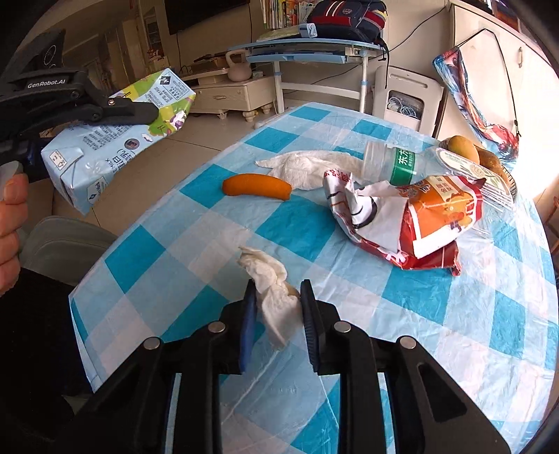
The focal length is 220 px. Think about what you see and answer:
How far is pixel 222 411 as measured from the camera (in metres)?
0.09

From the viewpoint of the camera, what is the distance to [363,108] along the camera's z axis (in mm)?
993

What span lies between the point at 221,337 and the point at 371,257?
120 mm

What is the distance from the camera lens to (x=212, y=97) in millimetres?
1354

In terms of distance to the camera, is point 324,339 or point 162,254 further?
point 162,254

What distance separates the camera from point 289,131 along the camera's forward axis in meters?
0.28

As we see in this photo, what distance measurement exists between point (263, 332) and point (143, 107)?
0.17 m

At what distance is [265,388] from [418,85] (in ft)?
3.99

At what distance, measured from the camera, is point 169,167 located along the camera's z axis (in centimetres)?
111.3

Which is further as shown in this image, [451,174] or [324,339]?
[451,174]

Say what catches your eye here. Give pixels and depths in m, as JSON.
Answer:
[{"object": "crumpled tissue", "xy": [276, 297], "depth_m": 0.107}, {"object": "orange peel", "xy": [257, 186], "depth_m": 0.190}, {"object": "larger white tissue", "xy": [307, 168], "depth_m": 0.200}, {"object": "empty plastic bottle", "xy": [402, 164], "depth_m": 0.156}, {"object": "torn snack wrapper", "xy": [412, 220], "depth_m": 0.117}]

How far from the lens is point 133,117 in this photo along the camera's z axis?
0.329ft

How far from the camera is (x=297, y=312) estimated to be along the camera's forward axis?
0.333 feet

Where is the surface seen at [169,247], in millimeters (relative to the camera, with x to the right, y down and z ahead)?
(-94, 11, 166)

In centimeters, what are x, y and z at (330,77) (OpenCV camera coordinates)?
(33.5, -103.9, 111.6)

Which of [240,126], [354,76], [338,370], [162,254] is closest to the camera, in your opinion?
[338,370]

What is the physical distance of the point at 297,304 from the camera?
0.10 m

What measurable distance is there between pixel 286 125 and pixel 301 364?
302 millimetres
